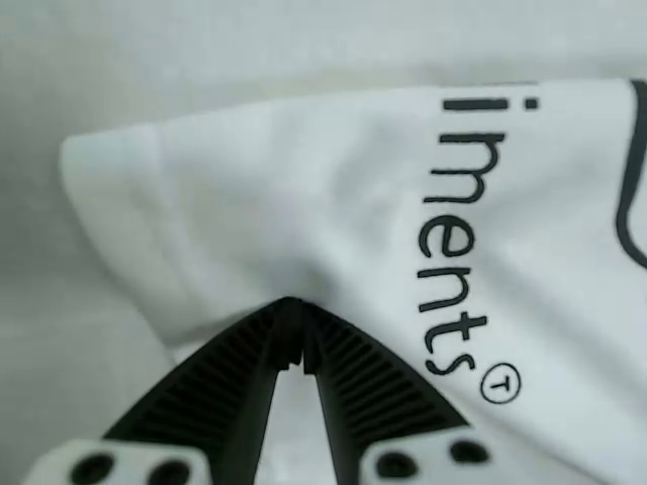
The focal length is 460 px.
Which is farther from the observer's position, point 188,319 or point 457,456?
point 188,319

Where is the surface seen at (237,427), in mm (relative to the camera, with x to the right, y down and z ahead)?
(-19, 40, 99)

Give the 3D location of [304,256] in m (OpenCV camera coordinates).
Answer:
(-0.006, 0.004, 0.142)

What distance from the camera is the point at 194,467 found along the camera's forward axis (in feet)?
0.270

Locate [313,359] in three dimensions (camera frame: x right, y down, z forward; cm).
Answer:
(-0.3, 3.3, 13.0)

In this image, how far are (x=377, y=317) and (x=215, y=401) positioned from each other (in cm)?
6.4

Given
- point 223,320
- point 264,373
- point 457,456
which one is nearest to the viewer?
point 457,456

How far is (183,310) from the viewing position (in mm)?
145

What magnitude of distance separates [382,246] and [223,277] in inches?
2.02

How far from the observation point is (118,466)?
0.082 metres

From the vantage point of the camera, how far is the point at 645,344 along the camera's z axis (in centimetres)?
16.4

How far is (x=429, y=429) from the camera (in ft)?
0.315

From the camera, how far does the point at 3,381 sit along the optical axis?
13.0 cm

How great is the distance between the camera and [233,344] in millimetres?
124

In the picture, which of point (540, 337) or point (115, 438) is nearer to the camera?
point (115, 438)

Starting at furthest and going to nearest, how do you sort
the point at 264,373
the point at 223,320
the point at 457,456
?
the point at 223,320, the point at 264,373, the point at 457,456

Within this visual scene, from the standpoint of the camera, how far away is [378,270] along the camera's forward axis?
147 mm

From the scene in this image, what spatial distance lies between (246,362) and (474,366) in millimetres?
87

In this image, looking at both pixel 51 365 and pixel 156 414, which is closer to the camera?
pixel 156 414

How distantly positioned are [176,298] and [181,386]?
0.041 metres

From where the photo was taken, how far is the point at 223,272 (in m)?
0.143

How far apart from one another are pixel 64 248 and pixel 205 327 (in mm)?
49
